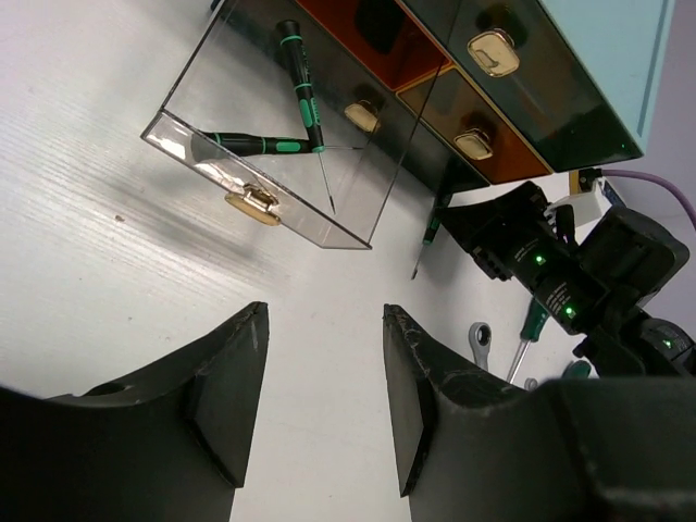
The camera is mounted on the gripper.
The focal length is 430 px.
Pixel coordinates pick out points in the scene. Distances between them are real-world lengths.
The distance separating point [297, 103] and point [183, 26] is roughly 12.1cm.
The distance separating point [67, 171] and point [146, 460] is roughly 32.6cm.
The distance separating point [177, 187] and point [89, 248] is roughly 8.5cm.
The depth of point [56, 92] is 31.2cm.
